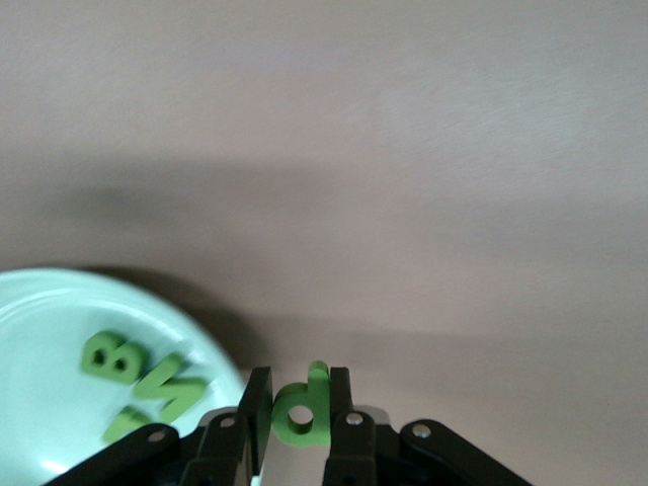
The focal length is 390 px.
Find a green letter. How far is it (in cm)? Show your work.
Pixel: (111, 358)
Edges: (83, 349), (143, 364)
Apparent span = √((143 - 83)² + (364 - 349)²) = 62 px
Actual span ≈ 3.2 cm
Depth = focal length × actual span / apparent span = 390 × 3.2 / 62 = 20.1 cm
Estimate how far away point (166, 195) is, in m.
0.20
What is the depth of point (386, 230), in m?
0.21
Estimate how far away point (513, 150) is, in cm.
19.7
